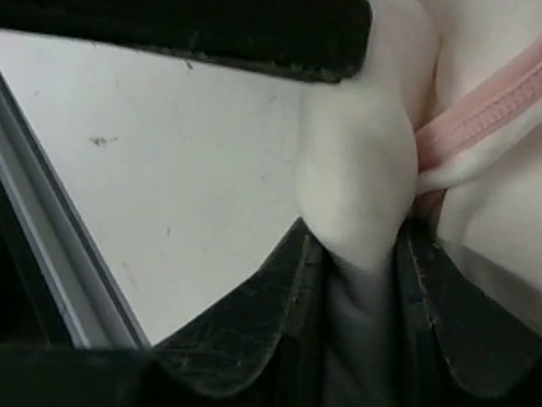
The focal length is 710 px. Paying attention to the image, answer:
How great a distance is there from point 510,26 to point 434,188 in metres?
0.034

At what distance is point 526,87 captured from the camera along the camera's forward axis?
115mm

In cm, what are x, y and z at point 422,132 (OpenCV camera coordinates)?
(2.9, -1.3, 13.1)

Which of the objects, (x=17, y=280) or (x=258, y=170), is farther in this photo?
(x=17, y=280)

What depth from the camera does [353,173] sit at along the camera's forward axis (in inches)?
4.97

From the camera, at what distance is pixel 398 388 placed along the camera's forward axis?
0.132 meters

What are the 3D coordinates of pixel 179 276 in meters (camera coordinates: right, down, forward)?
(-0.030, 0.024, 0.246)

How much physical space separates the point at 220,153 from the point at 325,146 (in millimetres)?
98

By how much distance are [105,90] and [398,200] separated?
19.7 centimetres

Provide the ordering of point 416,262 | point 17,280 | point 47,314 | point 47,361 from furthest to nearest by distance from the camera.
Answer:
point 17,280
point 47,314
point 416,262
point 47,361

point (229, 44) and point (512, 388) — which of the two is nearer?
point (512, 388)

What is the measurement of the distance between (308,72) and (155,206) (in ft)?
0.506

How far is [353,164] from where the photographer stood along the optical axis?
0.414ft

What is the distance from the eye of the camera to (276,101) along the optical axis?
197 millimetres

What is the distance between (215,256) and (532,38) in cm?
13.2

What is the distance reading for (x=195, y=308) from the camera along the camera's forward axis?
9.32 inches

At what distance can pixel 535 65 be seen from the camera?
0.113 metres

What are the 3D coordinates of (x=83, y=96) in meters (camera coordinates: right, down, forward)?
(-0.080, -0.047, 0.317)

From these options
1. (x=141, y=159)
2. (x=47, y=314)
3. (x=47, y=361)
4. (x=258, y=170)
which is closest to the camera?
(x=47, y=361)

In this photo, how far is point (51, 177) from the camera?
35.9 centimetres

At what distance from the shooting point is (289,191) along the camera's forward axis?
192 millimetres

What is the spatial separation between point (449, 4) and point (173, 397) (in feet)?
0.373
